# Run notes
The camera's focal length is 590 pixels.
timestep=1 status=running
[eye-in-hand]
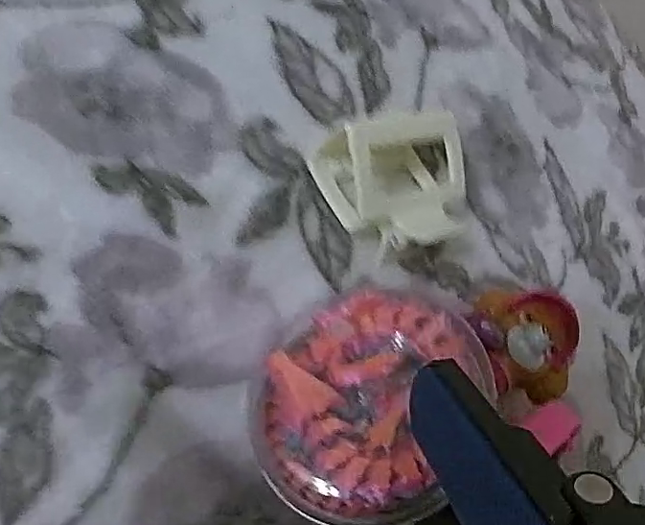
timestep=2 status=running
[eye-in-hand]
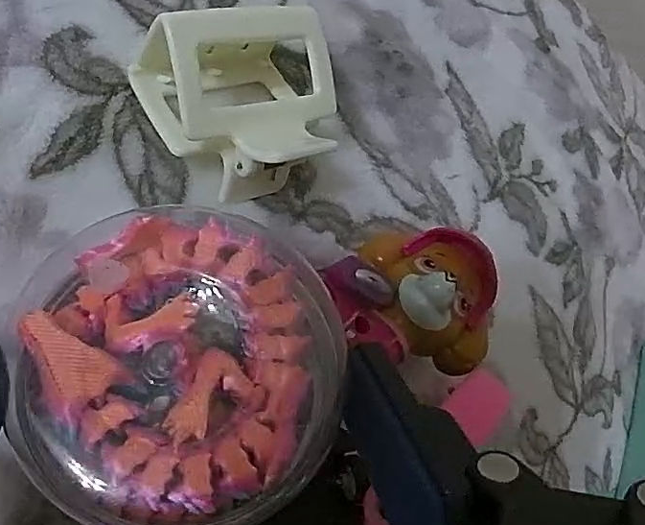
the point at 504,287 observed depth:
228 mm.
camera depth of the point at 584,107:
309 mm.
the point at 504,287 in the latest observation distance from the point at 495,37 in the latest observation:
127 mm.
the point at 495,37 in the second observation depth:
272 mm.
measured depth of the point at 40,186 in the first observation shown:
166 mm.
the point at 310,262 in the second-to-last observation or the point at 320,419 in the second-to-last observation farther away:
The point at 310,262 in the second-to-last observation.
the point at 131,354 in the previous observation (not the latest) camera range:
169 mm.
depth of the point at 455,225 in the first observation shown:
203 mm.
